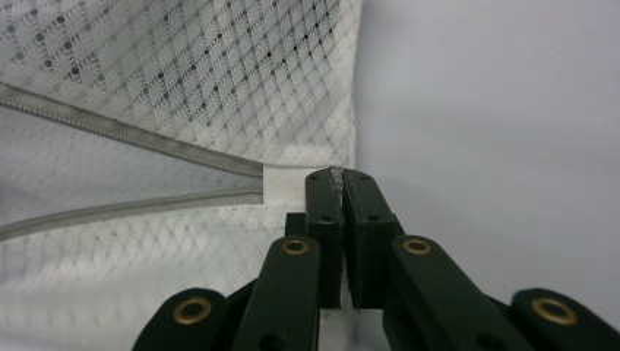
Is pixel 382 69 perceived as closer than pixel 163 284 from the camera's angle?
No

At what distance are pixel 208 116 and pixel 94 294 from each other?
0.237 ft

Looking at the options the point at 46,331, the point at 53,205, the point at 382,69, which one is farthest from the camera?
the point at 382,69

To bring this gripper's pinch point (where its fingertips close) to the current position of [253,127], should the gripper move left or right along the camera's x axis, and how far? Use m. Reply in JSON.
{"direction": "left", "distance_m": 0.031}

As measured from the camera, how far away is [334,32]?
5.28 inches

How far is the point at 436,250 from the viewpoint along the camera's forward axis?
71 millimetres

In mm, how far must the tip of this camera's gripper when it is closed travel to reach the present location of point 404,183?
29

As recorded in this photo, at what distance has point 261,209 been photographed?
0.123 metres

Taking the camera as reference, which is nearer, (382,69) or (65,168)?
(65,168)

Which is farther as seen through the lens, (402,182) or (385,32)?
(385,32)

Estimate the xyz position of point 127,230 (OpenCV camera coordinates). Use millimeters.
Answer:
(-66, 20, 116)

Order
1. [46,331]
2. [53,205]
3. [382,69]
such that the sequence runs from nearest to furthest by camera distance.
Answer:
[46,331] < [53,205] < [382,69]

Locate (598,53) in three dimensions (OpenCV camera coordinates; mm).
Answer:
(134, -57, 146)

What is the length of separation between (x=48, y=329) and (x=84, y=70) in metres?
0.083

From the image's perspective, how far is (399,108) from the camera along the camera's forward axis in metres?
0.139

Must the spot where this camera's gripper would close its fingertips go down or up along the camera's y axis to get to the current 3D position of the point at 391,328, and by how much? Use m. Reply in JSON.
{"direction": "down", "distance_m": 0.026}

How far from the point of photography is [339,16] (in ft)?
0.443

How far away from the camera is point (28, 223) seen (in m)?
0.113

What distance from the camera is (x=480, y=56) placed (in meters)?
0.152

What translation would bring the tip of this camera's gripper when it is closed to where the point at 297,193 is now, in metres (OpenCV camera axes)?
(-0.013, -0.002, 0.009)

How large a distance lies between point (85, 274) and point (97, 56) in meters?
0.074

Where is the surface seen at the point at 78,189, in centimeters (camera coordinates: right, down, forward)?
(-8.7, 0.5, 11.8)

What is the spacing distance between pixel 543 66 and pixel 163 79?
166 millimetres

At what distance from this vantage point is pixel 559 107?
133 mm

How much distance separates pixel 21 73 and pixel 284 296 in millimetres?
111

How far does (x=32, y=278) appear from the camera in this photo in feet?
0.336
